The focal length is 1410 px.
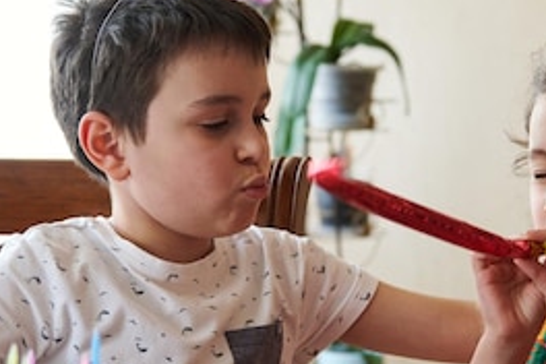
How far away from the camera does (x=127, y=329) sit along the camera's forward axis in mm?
1325

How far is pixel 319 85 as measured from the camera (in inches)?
118

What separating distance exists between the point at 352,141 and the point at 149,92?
80.8 inches

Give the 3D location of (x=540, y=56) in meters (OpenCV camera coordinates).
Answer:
(0.25, -0.12, 1.33)

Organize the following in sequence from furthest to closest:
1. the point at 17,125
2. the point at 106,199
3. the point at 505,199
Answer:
the point at 505,199
the point at 17,125
the point at 106,199

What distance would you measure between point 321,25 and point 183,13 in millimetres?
2104

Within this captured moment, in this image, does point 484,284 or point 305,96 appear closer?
point 484,284

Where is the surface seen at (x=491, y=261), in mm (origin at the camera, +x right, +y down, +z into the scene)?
(193, 70, 1242)

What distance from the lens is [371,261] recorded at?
3.40 metres

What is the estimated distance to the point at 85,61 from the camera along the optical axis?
142cm

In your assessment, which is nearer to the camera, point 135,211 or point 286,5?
point 135,211

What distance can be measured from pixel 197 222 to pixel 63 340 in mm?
167

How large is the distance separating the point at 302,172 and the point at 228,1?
0.63 feet

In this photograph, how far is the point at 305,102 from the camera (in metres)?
2.95

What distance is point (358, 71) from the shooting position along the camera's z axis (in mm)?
2997

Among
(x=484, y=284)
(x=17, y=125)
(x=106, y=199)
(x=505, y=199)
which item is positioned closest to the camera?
(x=484, y=284)

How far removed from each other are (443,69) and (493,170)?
0.27 metres

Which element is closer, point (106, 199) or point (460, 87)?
point (106, 199)

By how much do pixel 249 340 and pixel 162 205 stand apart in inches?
6.2

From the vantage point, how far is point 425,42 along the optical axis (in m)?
3.31

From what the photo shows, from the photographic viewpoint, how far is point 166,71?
1.34 meters

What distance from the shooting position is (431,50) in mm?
3303

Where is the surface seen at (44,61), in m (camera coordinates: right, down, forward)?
(-0.42, -0.22, 2.63)
